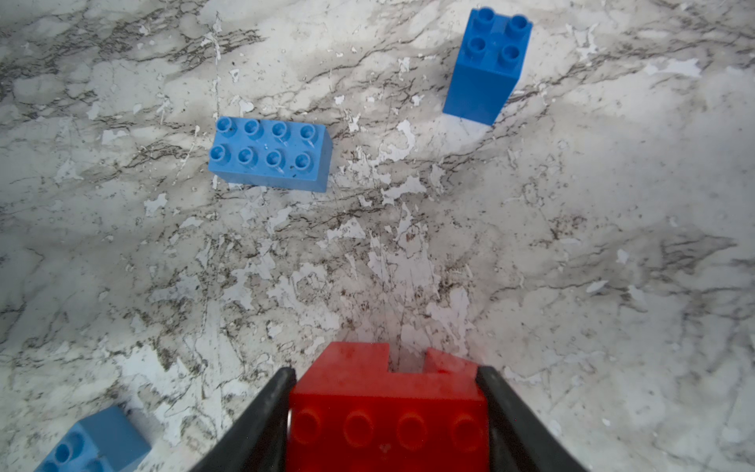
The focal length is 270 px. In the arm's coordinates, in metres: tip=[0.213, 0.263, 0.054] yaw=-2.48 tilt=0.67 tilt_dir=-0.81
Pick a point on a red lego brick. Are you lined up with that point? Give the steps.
Red lego brick: at (373, 420)
Going straight down, the gripper lands at: (381, 385)
Offset right in the image ≈ 0.000 m
Offset up in the image ≈ -0.001 m
Image right, in the arm's axes = (cos(yaw), sin(yaw)) = (cos(-2.48), sin(-2.48)) = (-0.789, -0.614)
Image up, in the arm's axes = (-sin(yaw), cos(yaw)) = (0.614, -0.789)
Move = offset right × image right + offset up × image up = 0.000 × (-0.789, -0.614) + (-0.001) × (0.614, -0.789) = (-0.001, 0.001) m
Goal = tip + move = (0.213, 0.263) + (-0.001, 0.001) = (0.212, 0.264) m
Length of the move = √((-0.001)² + 0.001²) = 0.001 m
Lined up (within 0.02 m)? 0.001 < 0.02, so yes
